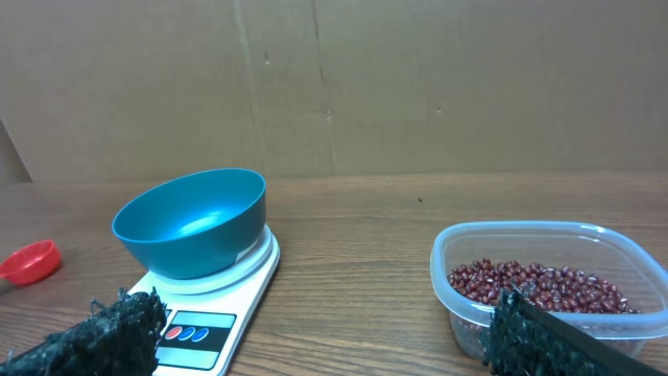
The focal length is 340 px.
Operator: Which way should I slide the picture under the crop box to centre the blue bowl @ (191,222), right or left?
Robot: right
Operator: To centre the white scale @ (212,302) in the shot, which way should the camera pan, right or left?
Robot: left
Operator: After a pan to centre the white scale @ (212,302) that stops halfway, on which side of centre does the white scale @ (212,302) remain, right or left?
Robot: left
